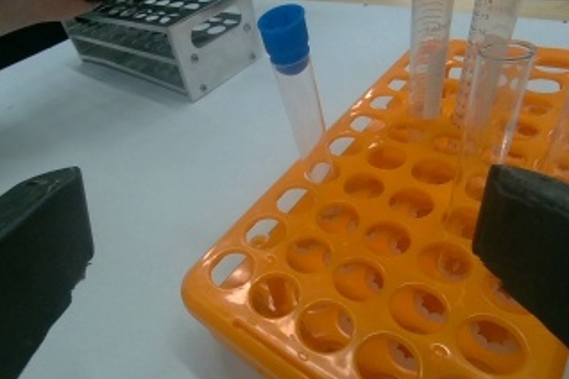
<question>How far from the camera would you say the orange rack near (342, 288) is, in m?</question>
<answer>roughly 0.145 m</answer>
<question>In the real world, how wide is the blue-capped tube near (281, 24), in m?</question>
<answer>roughly 0.014 m</answer>
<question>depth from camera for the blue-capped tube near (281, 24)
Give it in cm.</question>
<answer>roughly 13.4 cm</answer>
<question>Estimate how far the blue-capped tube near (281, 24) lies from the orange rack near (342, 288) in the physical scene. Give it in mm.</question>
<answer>roughly 98 mm</answer>
